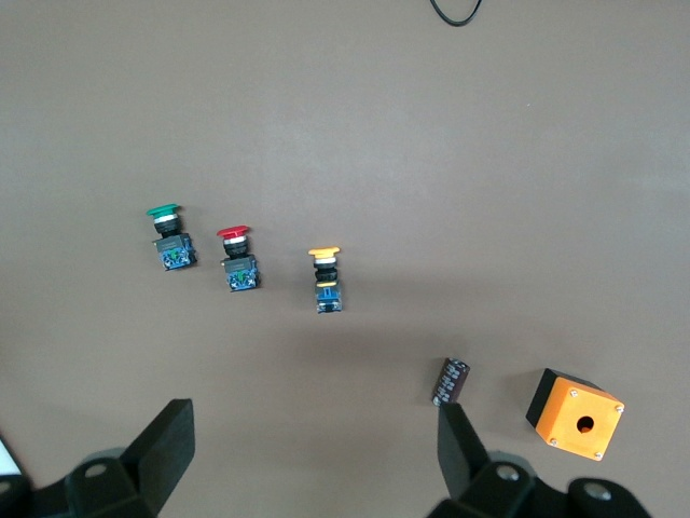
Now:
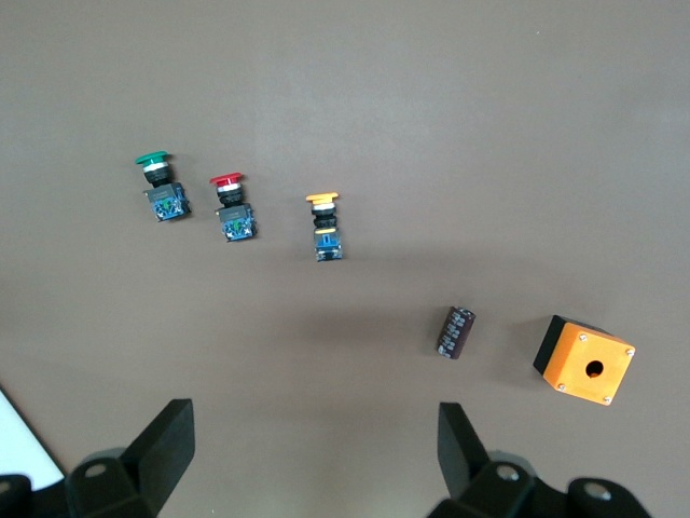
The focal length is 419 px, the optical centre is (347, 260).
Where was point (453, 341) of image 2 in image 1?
[448, 393]
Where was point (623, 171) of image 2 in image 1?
[609, 232]
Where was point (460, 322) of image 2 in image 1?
[455, 374]
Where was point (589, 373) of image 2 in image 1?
[580, 429]
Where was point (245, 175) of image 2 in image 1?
[251, 227]
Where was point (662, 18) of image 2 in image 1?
[640, 97]
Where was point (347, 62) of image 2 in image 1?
[351, 126]
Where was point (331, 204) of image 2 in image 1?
[332, 258]
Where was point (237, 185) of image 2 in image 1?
[243, 237]
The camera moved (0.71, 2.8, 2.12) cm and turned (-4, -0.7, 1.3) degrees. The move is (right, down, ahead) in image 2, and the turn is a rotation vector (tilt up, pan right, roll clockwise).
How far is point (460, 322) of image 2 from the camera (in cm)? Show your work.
Same point in image 1: (455, 374)
Lens distortion: small
Without the rotation = (455, 374) rotated by (4, 0.7, -1.3) degrees = (461, 341)
Shift in y = 341 - 322 = 19 px
Pixels from centre = 341 - 260 = 81 px
Depth = (focal length × move down - pixels from centre × move ahead) / shift = (419 × 2.8 - 81 × 2.12) / 19 = (1173.2 - 171.72) / 19 = 1001.48 / 19 = 52.7 cm
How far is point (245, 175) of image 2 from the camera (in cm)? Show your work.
Same point in image 1: (251, 227)
Lens distortion: small
Without the rotation = (251, 227) rotated by (4, 0.7, -1.3) degrees = (255, 200)
Shift in y = 200 - 175 = 25 px
Pixels from centre = 200 - 260 = -60 px
Depth = (focal length × move down - pixels from centre × move ahead) / shift = (419 × 2.8 - (-60) × 2.12) / 25 = (1173.2 - (-127.2)) / 25 = 1300.4 / 25 = 52.0 cm
